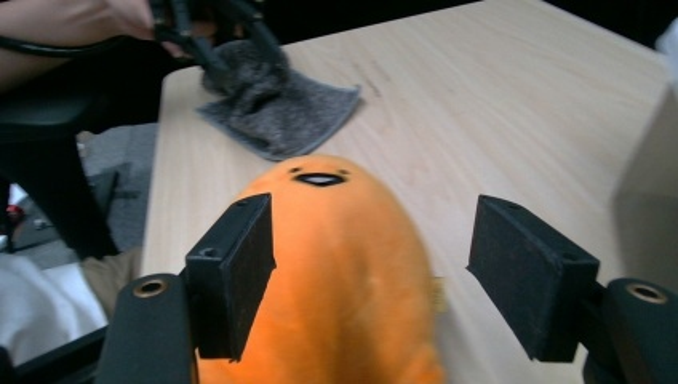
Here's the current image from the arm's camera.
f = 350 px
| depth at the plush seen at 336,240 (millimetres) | 152 |
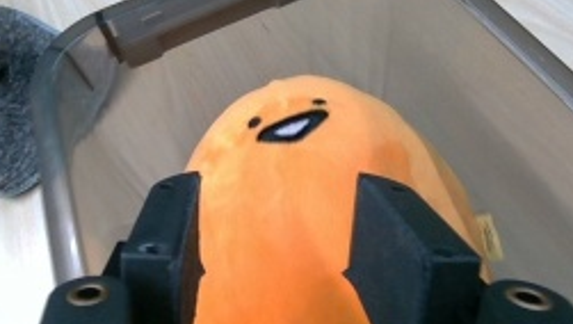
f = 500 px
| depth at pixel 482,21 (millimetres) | 184 |
